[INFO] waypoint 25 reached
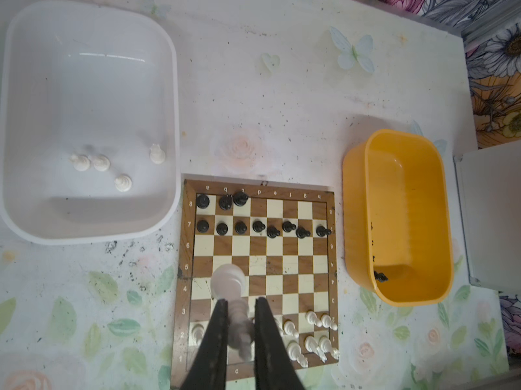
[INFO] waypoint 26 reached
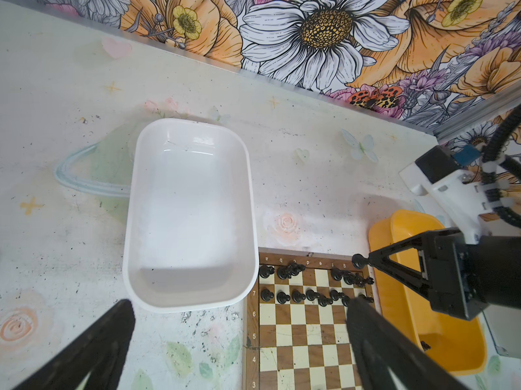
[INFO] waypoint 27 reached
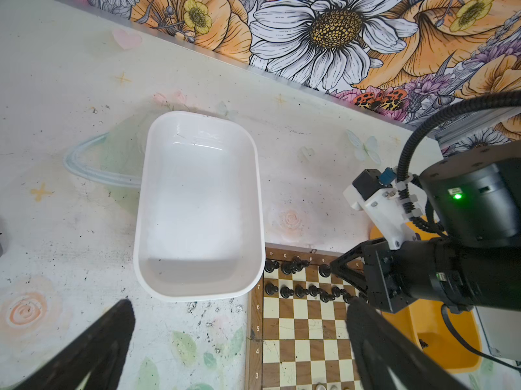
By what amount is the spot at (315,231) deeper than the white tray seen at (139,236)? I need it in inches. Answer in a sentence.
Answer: The difference in camera distance, the spot at (315,231) minus the white tray seen at (139,236), is 7.6 inches.
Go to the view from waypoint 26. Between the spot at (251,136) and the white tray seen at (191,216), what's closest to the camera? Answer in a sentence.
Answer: Of the spot at (251,136) and the white tray seen at (191,216), the shallower in depth is the white tray seen at (191,216).
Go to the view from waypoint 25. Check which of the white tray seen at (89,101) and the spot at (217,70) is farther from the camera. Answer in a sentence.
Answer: Comparing the white tray seen at (89,101) with the spot at (217,70), the object at greater depth is the spot at (217,70).
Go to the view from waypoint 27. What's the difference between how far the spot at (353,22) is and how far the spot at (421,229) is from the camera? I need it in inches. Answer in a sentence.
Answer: Taking the spot at (421,229) as the reference, the spot at (353,22) is farther away by 8.0 inches.
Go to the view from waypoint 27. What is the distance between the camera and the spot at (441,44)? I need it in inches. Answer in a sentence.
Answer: The camera is separated from the spot at (441,44) by 20.2 inches.
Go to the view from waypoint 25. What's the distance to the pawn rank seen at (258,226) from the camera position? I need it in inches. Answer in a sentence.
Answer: The camera sees the pawn rank seen at (258,226) at a depth of 12.3 inches.
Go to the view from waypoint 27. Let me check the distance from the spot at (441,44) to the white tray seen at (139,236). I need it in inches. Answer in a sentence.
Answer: Taking depth into account, the spot at (441,44) and the white tray seen at (139,236) are 27.6 inches apart.
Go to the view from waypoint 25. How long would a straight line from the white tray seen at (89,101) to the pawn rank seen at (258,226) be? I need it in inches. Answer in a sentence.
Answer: Measured point to point, the white tray seen at (89,101) and the pawn rank seen at (258,226) are 10.8 inches apart.
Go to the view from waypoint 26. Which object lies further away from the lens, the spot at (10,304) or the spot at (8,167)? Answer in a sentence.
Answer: Measured from the camera, the farther of the spot at (10,304) and the spot at (8,167) is the spot at (8,167).
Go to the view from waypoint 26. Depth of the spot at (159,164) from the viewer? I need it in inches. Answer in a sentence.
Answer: Relative to the camera, the spot at (159,164) sits at a depth of 13.6 inches.
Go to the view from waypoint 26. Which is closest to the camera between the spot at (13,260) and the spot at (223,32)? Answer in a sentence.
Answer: The spot at (13,260) and the spot at (223,32) differ in depth, and the closer of them is the spot at (13,260).
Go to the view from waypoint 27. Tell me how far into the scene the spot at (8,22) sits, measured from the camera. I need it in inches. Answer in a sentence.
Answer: Relative to the camera, the spot at (8,22) sits at a depth of 12.3 inches.
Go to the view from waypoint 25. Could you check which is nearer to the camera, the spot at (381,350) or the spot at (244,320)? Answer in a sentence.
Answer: Comparing the spot at (381,350) with the spot at (244,320), the nearer to the camera is the spot at (244,320).
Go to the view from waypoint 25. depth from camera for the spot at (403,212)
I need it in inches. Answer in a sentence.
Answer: From the lens, the spot at (403,212) is about 17.2 inches away.
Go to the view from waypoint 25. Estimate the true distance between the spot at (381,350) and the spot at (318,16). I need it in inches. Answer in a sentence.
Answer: As the crow flies, the spot at (381,350) to the spot at (318,16) is 22.5 inches.
